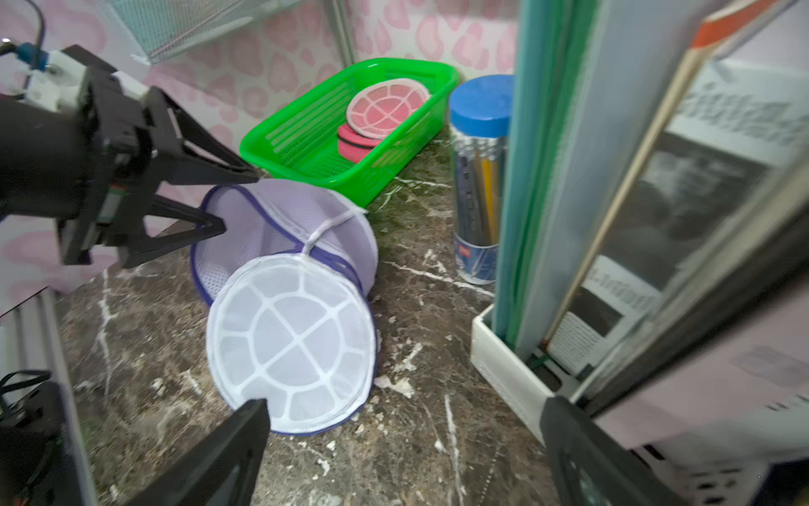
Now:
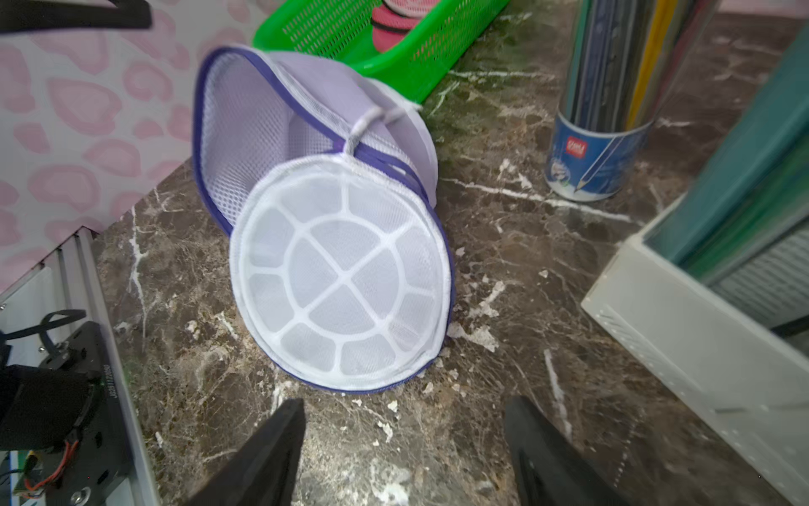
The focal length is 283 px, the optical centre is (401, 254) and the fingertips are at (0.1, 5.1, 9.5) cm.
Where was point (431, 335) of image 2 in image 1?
[361, 385]
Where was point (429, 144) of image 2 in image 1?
[372, 238]
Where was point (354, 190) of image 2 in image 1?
[309, 276]
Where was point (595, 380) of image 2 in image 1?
[476, 416]
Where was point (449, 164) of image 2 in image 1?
[389, 250]
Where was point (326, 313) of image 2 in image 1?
[281, 368]
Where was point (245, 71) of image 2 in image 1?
[241, 197]
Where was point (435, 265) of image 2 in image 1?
[364, 331]
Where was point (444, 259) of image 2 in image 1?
[370, 327]
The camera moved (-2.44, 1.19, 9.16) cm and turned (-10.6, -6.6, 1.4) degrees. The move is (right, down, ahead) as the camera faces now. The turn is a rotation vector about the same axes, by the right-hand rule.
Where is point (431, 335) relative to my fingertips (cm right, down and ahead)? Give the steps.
Same point in image 1: (361, 385)
Lens distortion: small
With the camera's turn undone = (361, 385) rotated by (10.6, 6.6, -1.4) degrees = (398, 325)
Disparity in x = 398 − 431 = -33 px
Pixels from centre = 398 − 401 = -3 px
Depth = (focal length × move right − pixels from centre × move ahead) / disparity = (283 × (-2.44) − (-3) × 9.16) / (-33) = (-690.52 − (-27.48)) / (-33) = -663.04 / (-33) = 20.1 cm
Right of the camera ≈ 2.1 cm
Down from the camera ≈ 5.3 cm
Offset = (right, down, depth) − fingertips = (2.1, 5.3, 20.1) − (0.1, 5.1, 9.5) = (2.0, 0.2, 10.6) cm
Between the fingers? no
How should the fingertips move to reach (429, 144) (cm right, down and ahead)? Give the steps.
Same point in image 1: (372, 238)
Lens distortion: small, but non-square pixels can throw off triangulation
Estimated depth ≈ 26.4 cm
Right of the camera ≈ 2.7 cm
Down from the camera ≈ -9.5 cm
Offset = (right, down, depth) − fingertips = (2.7, -9.5, 26.4) − (0.1, 5.1, 9.5) = (2.6, -14.6, 16.9) cm
Between the fingers? no
